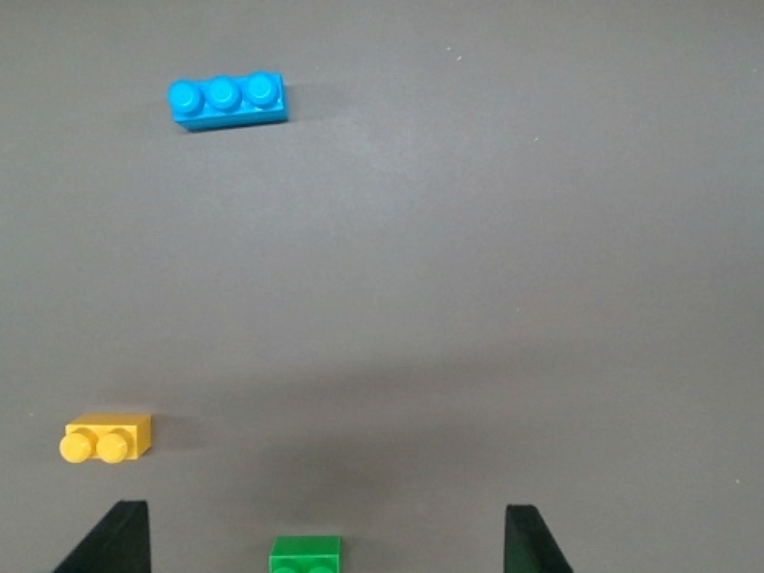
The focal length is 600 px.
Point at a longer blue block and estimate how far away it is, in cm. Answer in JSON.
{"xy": [224, 100], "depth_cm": 49.2}
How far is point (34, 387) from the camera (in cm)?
55.6
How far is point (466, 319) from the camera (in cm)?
56.2
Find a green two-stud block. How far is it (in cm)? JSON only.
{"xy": [303, 561], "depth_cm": 53.5}
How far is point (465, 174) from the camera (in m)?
0.55
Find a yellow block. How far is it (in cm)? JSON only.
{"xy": [112, 438], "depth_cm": 51.0}
